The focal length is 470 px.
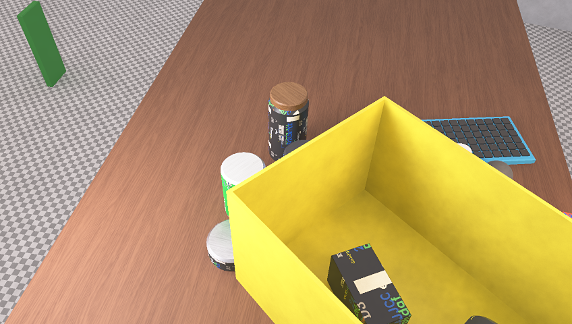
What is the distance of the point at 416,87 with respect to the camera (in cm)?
110.0

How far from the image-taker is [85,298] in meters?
0.723

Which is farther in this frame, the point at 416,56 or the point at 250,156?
the point at 416,56

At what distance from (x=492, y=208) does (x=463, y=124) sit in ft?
1.219

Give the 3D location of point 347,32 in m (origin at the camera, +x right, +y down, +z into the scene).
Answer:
(0.165, -0.346, 1.255)

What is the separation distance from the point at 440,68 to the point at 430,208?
519 millimetres

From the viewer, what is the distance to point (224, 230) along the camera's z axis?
772mm

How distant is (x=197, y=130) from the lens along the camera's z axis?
0.984 m

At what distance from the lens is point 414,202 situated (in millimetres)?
785

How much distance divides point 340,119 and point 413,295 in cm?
42.3

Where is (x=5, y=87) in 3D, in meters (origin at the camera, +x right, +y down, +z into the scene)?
(-1.519, -0.403, 2.536)

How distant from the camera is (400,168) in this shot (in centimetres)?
77.1

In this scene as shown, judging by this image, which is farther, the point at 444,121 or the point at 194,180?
the point at 444,121

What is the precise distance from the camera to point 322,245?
0.794 metres

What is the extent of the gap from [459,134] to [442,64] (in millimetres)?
273

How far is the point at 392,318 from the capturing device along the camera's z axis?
0.630m

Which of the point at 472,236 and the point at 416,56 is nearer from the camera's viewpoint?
the point at 472,236
